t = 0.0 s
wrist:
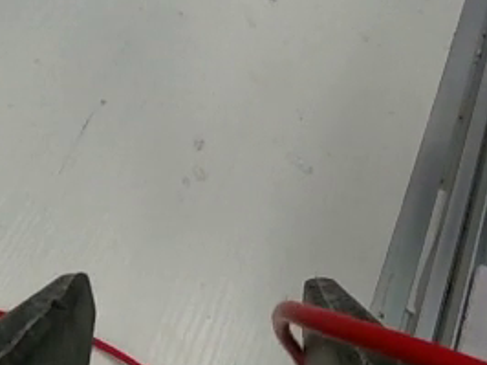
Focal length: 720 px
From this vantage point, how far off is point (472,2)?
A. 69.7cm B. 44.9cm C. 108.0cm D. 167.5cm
B
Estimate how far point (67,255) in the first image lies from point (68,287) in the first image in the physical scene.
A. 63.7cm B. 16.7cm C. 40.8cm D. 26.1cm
B
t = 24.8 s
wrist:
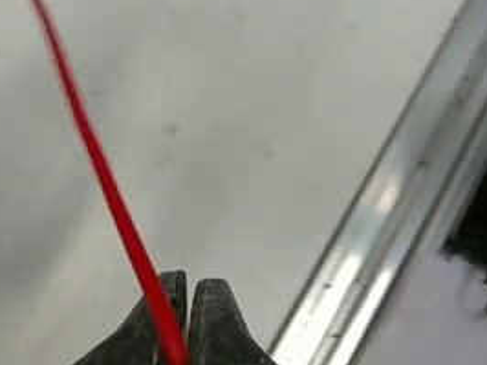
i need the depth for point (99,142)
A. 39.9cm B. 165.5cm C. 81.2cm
A
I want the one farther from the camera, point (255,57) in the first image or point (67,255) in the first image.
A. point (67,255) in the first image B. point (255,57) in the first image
B
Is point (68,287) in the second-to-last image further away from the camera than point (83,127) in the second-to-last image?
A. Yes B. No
B
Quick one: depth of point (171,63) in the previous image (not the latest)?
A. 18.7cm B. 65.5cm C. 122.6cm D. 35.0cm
D
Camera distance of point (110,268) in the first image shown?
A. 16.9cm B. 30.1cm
B
